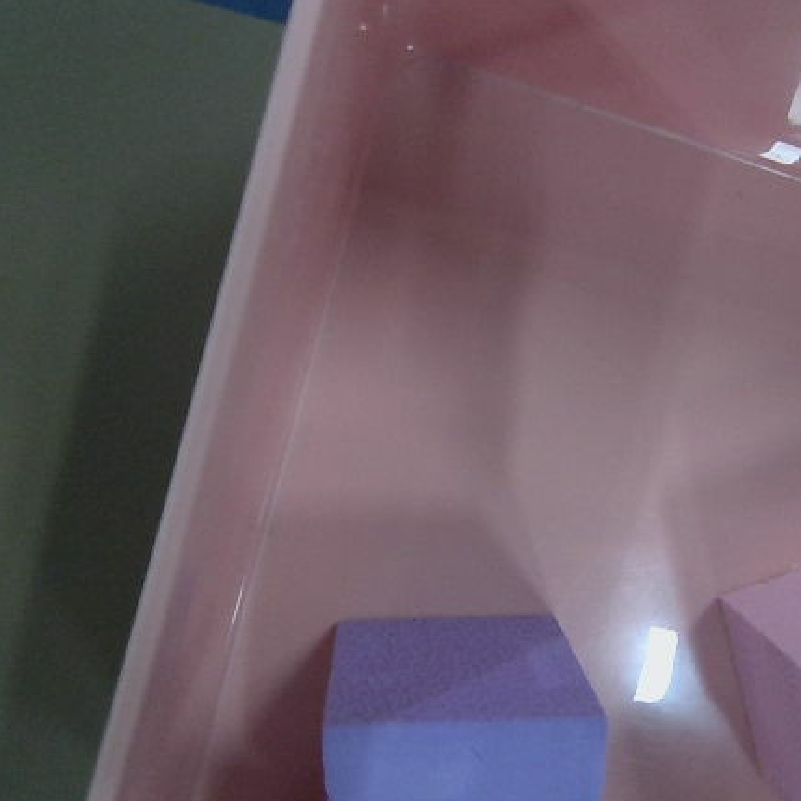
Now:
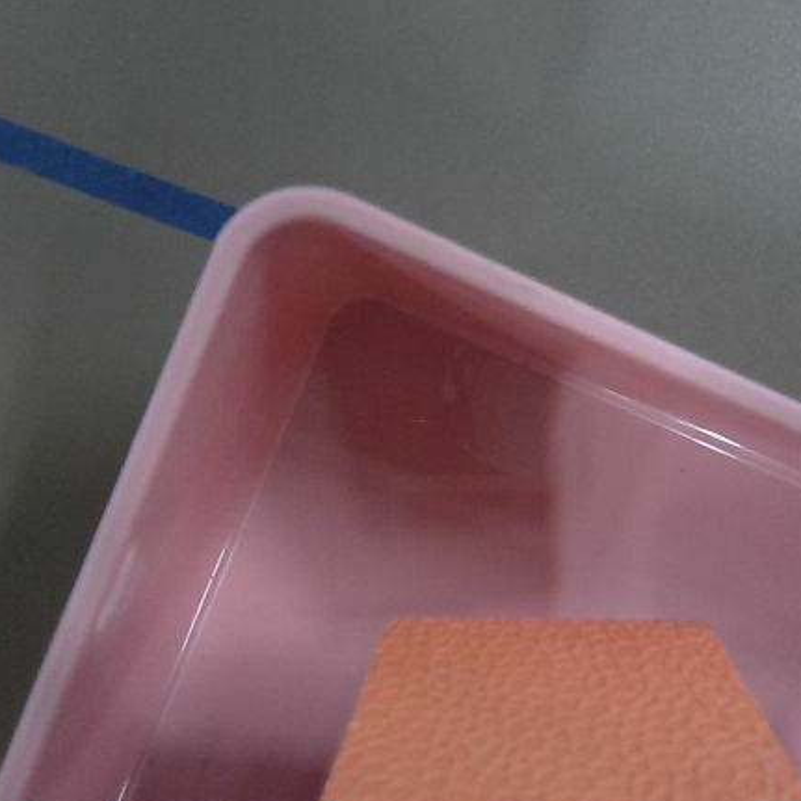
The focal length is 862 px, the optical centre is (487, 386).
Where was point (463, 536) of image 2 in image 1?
[540, 282]
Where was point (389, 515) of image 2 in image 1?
[467, 270]
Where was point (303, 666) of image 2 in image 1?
[405, 427]
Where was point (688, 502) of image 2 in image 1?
[747, 225]
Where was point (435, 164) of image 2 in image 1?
out of view
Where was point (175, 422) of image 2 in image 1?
[316, 32]
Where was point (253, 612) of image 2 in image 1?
[351, 380]
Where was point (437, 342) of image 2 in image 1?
[491, 94]
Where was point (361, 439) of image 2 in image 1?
[430, 198]
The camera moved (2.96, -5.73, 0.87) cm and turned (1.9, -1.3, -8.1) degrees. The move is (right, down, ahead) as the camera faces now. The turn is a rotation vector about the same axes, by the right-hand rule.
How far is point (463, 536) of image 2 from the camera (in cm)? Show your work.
Match in image 1: (540, 282)
Lens distortion: small
Corrected for the turn = (540, 282) rotated by (-1.9, 1.3, 8.1) degrees = (571, 320)
Disparity in y = 320 - 536 = -216 px
Pixels from centre = 320 - 386 = -66 px
Depth = (focal length × move down - pixels from centre × move ahead) / disparity = (862 × (-5.73) - (-66) × 0.87) / (-216) = (-4939.26 - (-57.42)) / (-216) = -4881.84 / (-216) = 22.6 cm
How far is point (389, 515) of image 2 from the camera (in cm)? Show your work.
Match in image 1: (467, 270)
Lens distortion: small
Corrected for the turn = (467, 270) rotated by (-1.9, 1.3, 8.1) degrees = (501, 299)
Disparity in y = 299 - 515 = -216 px
Pixels from centre = 299 - 386 = -87 px
Depth = (focal length × move down - pixels from centre × move ahead) / disparity = (862 × (-5.73) - (-87) × 0.87) / (-216) = (-4939.26 - (-75.69)) / (-216) = -4863.57 / (-216) = 22.5 cm
